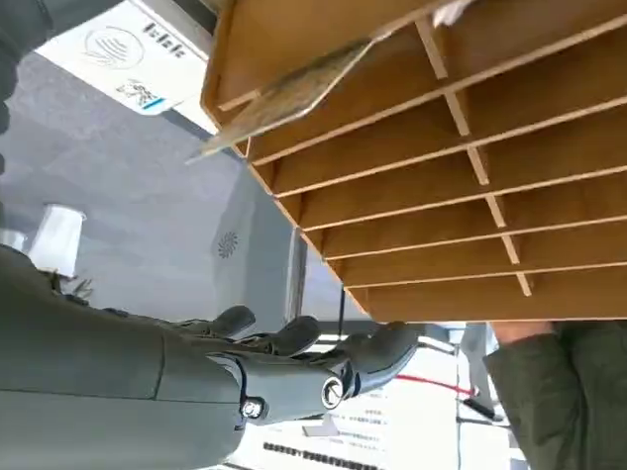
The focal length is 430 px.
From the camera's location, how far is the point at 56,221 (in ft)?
8.41

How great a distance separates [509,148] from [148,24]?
17.2 centimetres

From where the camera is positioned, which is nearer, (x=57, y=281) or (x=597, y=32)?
(x=597, y=32)

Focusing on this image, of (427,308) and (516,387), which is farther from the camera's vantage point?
(516,387)

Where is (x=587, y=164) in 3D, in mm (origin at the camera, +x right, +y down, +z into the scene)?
(99, -25, 159)

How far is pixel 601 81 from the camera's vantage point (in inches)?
5.61

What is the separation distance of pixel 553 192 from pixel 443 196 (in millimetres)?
46

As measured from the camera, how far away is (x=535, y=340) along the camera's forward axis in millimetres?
724

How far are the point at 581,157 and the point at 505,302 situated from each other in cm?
9.7

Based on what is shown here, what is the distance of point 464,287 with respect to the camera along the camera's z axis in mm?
249

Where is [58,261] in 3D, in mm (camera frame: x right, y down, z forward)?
(-1554, 163, 2516)

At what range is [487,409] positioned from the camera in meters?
3.03

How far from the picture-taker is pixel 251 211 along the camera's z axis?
4.458ft

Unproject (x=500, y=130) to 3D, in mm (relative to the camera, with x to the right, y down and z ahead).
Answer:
(67, -38, 158)

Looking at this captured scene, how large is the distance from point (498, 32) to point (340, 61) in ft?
0.17

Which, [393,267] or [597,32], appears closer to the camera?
[597,32]

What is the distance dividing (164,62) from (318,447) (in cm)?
552.3

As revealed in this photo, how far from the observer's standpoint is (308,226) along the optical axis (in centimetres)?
23.3

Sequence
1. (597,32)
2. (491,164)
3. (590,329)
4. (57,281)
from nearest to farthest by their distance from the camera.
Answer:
(597,32)
(491,164)
(590,329)
(57,281)

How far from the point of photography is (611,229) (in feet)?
0.64

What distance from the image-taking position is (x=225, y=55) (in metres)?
0.20

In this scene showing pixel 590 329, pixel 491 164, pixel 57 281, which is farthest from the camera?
pixel 57 281

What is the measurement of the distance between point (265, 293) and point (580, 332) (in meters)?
0.87
